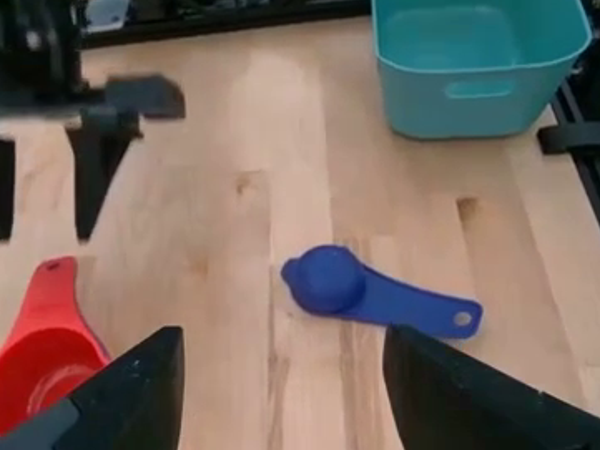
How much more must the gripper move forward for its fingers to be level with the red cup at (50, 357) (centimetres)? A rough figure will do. About 21 cm
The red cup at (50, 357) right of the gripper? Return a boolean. False
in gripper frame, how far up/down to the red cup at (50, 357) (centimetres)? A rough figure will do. 12 cm down
